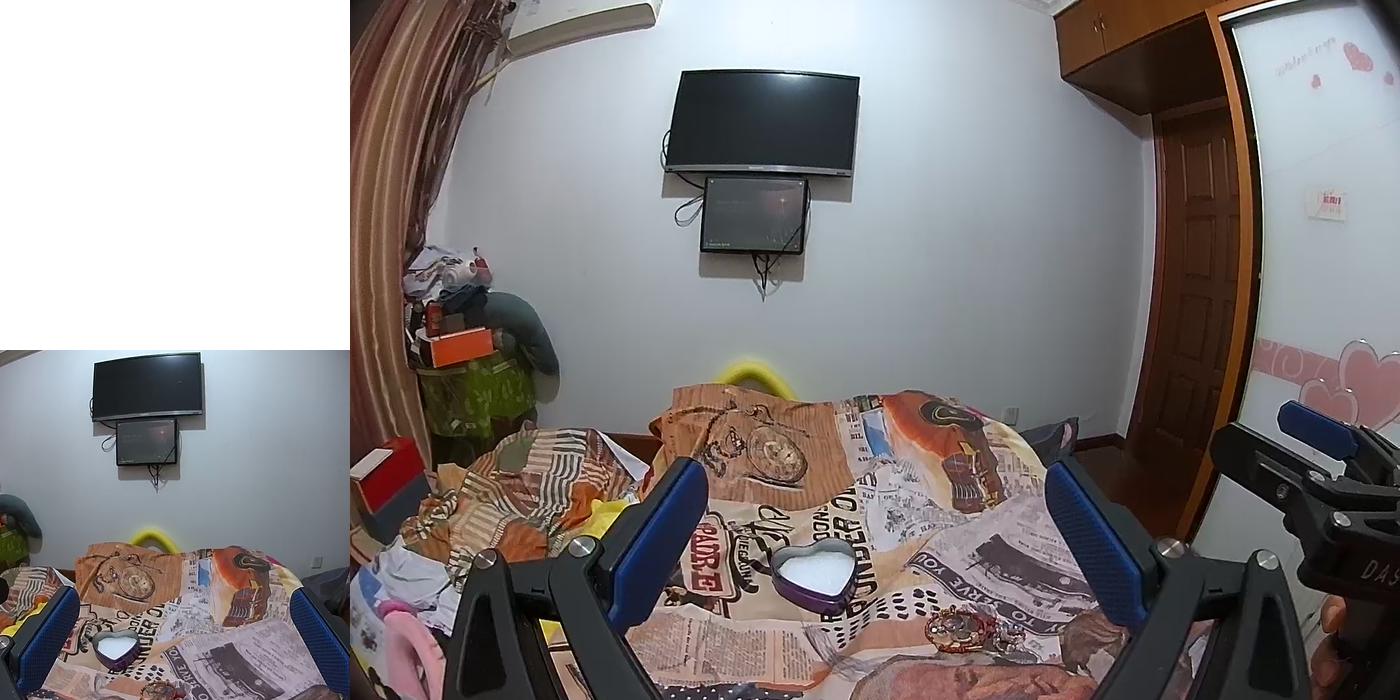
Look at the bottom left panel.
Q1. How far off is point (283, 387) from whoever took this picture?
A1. Somewhere near 139 cm.

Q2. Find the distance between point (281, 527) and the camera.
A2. Point (281, 527) sits about 161 cm away.

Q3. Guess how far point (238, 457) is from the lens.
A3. Depth: 154 cm.

